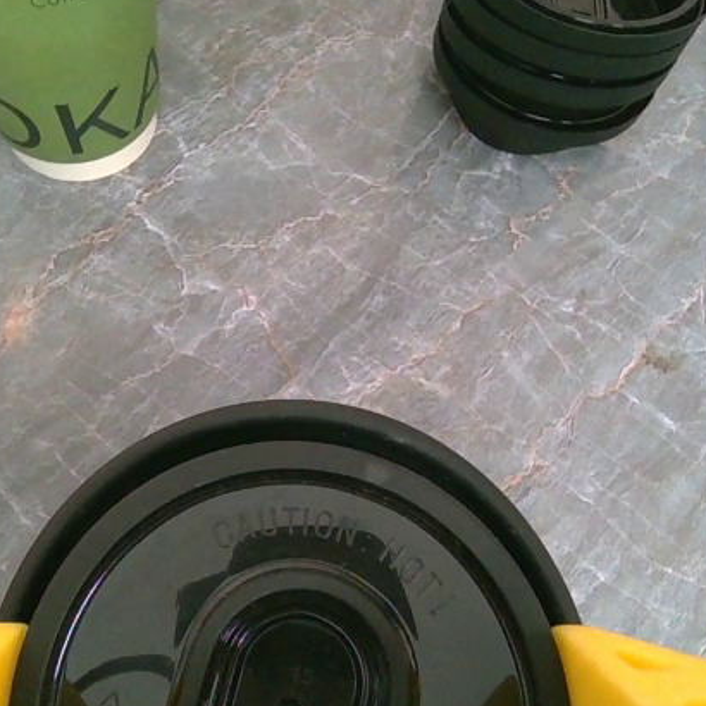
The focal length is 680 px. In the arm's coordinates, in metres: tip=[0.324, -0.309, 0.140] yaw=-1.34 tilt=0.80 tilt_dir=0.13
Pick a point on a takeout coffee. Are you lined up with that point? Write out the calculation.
Takeout coffee: pixel (288, 648)
Going straight down, the gripper lands at: (287, 658)
Gap right in the picture ≈ -0.001 m
Gap up in the picture ≈ 0.001 m
Picture right, in the arm's axes = (cos(yaw), sin(yaw)) = (cos(-1.34), sin(-1.34)) = (0.229, -0.973)
Picture up, in the arm's axes = (-sin(yaw), cos(yaw)) = (0.973, 0.229)
Move = gap right × picture right + gap up × picture up = -0.001 × (0.229, -0.973) + 0.001 × (0.973, 0.229) = (0.001, 0.001) m
Target = tip + move = (0.324, -0.309) + (0.001, 0.001) = (0.325, -0.308) m
Length of the move = √(0.001² + 0.001²) = 0.001 m
Lined up (within 0.02 m)? 0.001 < 0.02, so yes
